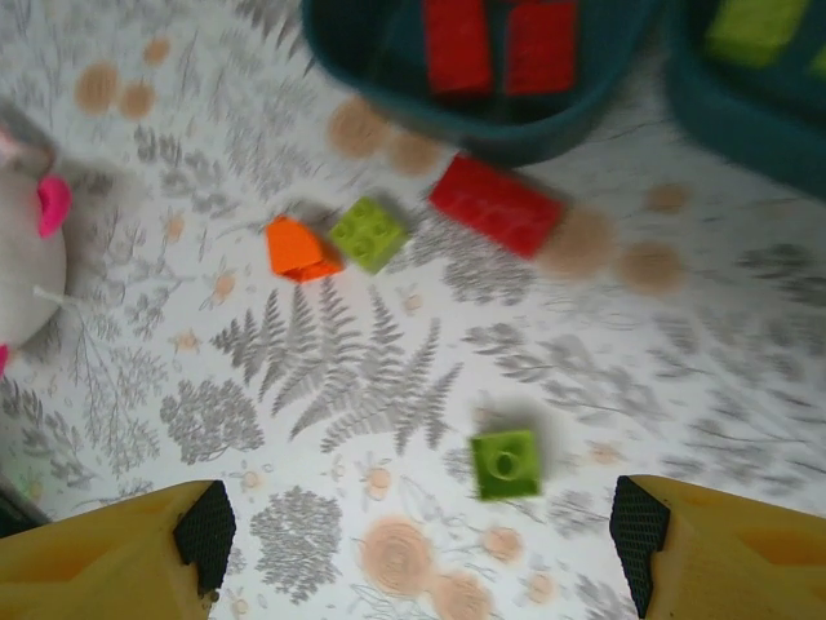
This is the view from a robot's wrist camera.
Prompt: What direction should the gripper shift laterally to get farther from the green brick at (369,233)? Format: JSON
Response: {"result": "right"}

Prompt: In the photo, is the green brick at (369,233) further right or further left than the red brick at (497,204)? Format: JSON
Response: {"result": "left"}

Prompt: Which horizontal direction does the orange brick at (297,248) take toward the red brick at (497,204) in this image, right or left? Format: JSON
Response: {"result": "right"}

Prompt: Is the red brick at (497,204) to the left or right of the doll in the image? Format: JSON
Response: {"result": "right"}

